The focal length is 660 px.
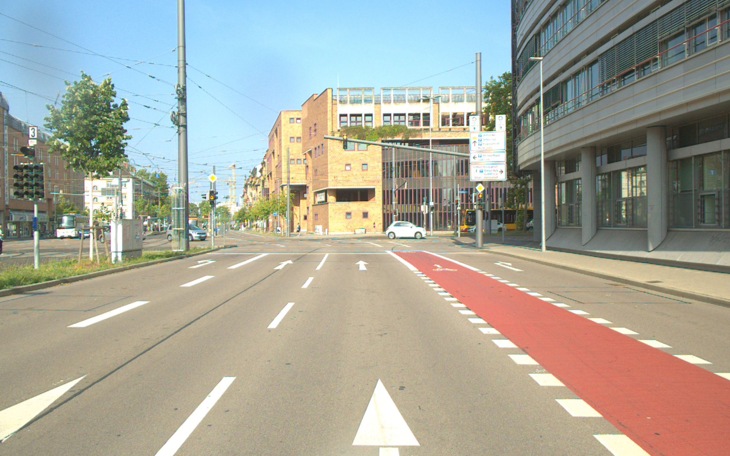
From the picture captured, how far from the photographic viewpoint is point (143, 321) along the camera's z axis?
10103 mm

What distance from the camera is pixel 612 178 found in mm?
26145

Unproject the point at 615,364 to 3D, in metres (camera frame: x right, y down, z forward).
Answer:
(2.79, 1.44, 7.24)

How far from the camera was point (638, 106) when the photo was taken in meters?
21.2

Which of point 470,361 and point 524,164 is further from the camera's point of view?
point 524,164

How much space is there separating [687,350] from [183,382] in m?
6.02

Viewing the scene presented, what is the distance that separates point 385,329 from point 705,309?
20.8 ft

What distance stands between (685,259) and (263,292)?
41.7ft

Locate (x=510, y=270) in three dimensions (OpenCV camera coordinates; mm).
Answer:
(4659, 1312, 20876)

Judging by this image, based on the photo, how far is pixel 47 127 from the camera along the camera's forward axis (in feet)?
66.3

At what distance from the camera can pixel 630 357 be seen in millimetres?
7697

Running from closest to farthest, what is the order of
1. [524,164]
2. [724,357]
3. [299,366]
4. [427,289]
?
1. [299,366]
2. [724,357]
3. [427,289]
4. [524,164]

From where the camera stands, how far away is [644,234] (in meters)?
23.0

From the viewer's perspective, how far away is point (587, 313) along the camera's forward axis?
11.2 m

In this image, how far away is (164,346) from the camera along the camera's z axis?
8.26 metres

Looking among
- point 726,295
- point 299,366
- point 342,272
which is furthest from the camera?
point 342,272

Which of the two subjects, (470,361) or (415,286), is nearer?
(470,361)

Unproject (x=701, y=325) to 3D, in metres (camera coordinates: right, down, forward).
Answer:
(5.19, 1.44, 10.02)

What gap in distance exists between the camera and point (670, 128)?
2173cm

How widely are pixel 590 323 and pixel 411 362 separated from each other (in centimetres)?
414

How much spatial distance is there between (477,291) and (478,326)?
4.98 metres

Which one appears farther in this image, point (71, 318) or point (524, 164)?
point (524, 164)

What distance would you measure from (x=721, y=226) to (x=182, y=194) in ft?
72.5
